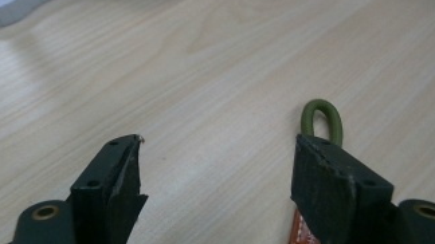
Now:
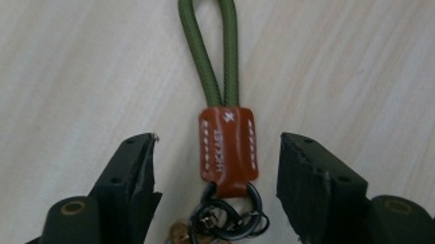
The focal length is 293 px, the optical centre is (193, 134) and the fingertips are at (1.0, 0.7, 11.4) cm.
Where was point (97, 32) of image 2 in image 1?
[233, 113]
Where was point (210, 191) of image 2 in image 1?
out of view
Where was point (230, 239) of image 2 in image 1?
out of view
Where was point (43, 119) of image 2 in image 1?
[170, 154]
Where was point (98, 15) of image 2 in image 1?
[237, 103]
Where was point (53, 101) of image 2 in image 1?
[183, 144]
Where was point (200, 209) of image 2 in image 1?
out of view
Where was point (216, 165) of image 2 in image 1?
[308, 240]
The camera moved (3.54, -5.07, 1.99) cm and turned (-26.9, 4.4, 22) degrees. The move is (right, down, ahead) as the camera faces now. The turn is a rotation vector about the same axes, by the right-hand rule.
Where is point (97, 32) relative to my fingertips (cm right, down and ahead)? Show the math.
Same point in image 1: (233, 113)
Lens distortion: small
Corrected for the turn = (233, 113) rotated by (26.9, -4.4, -22) degrees = (173, -50)
Parallax in y = -50 - 32 = -82 px
Pixels from centre = -50 - 134 = -184 px
Depth = (focal length * move down - pixels from centre * move ahead) / parallax = (293 * (-5.07) - (-184) * 1.99) / (-82) = (-1485.51 - (-366.16)) / (-82) = -1119.35 / (-82) = 13.7 cm
Right of the camera = (x - centre x) * depth / focal length = (97 - 193) * 13.7 / 293 = -4.5 cm
Down from the camera = (y - centre y) * depth / focal length = (32 - 134) * 13.7 / 293 = -4.8 cm
From the fingertips = (right, down, depth) - fingertips = (-4.5, -4.8, 13.7) - (1.0, 0.7, 11.4) = (-5.5, -5.5, 2.3) cm
Would closing now pinch that exact spot? no
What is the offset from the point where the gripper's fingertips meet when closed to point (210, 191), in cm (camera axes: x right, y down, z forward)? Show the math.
Same point in image 1: out of view, so can't triangulate
Depth: about 12.2 cm
Right of the camera = (x - centre x) * depth / focal length = (210 - 193) * 12.2 / 293 = 0.7 cm
Down from the camera = (y - centre y) * depth / focal length = (191 - 134) * 12.2 / 293 = 2.4 cm
From the fingertips = (right, down, depth) - fingertips = (0.7, 2.4, 12.2) - (1.0, 0.7, 11.4) = (-0.3, 1.7, 0.8) cm
Would closing now pinch that exact spot? no
